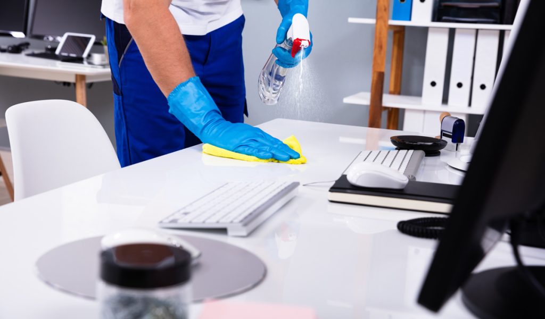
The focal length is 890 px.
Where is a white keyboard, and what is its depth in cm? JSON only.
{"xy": [234, 207], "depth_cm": 122.5}
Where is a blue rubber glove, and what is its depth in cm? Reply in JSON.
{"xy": [220, 128], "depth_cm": 166.0}
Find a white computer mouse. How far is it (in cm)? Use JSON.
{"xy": [148, 238], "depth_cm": 103.2}
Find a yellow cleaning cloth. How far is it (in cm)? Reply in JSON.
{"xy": [249, 158], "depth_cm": 161.3}
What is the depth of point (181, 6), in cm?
194.3
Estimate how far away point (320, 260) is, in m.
1.117
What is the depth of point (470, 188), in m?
0.859
